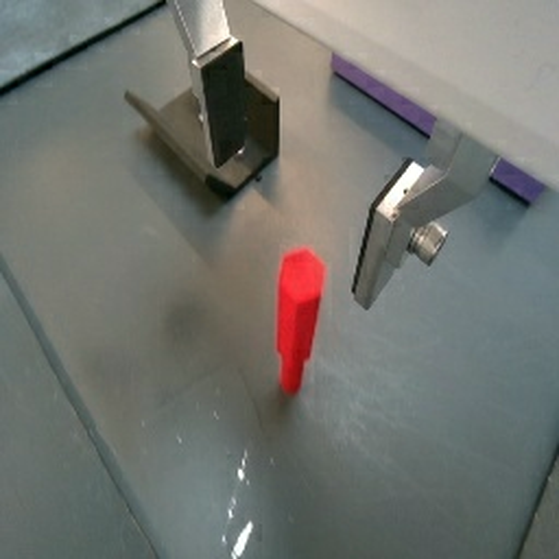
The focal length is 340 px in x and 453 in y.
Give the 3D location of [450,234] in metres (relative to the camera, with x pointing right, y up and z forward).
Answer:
(0.153, 0.029, 0.292)

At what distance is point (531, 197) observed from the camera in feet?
0.979

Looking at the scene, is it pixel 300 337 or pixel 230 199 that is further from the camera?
pixel 230 199

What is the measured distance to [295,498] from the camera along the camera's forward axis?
0.679ft

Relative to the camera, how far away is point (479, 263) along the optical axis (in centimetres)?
28.0

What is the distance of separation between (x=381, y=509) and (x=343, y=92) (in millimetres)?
311

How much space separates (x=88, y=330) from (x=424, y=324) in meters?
0.253

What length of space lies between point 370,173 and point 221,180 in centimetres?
14.0

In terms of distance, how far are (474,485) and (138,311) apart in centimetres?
24.7

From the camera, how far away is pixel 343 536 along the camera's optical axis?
0.199m

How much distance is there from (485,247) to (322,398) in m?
0.177

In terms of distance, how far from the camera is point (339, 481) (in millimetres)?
211

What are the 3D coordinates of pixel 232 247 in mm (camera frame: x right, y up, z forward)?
(-34, 20, 286)

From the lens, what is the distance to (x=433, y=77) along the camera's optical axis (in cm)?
6.6

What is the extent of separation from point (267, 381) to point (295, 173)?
15.6cm

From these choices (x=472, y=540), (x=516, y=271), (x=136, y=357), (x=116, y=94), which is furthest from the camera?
(x=116, y=94)

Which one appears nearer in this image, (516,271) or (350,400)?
(350,400)

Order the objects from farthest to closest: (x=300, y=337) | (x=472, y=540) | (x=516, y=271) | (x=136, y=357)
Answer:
(x=516, y=271) > (x=136, y=357) > (x=472, y=540) > (x=300, y=337)

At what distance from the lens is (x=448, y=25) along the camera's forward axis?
0.061 m

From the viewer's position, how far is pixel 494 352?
0.810 feet

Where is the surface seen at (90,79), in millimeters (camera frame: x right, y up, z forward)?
(-209, 171, 386)

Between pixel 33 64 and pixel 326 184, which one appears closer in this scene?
pixel 326 184

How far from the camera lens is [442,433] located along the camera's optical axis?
223mm
